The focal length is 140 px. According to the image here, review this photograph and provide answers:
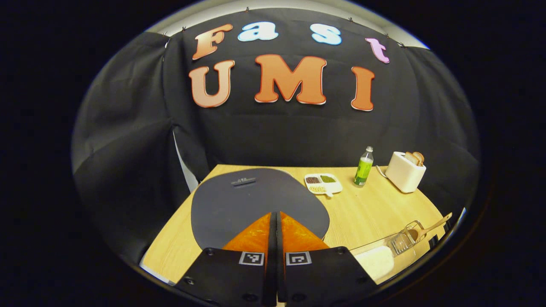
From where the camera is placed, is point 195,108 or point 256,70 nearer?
point 256,70

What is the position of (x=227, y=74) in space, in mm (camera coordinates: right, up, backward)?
(-254, 504, -595)

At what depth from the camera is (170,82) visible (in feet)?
1.996

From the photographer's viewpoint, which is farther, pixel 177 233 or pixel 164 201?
pixel 164 201

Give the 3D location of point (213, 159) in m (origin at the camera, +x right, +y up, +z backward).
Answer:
(-0.450, -0.039, -0.948)

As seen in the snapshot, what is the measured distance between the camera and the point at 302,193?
0.765ft

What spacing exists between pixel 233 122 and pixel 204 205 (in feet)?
2.062

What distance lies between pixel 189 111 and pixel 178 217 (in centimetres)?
76.2

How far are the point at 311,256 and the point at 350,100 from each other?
0.794m

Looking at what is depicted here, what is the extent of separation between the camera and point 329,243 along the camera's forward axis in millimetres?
279

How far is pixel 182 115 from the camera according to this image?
0.761 m

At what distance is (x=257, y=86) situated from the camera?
2.034 feet

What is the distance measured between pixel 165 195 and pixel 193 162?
0.387m

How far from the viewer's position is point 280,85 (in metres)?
0.608

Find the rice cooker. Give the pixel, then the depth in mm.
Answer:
(256, 204), 205 mm

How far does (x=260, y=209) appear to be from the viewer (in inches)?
7.68

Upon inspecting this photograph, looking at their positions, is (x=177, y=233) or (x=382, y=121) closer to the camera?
(x=177, y=233)

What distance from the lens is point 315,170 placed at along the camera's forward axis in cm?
72.4
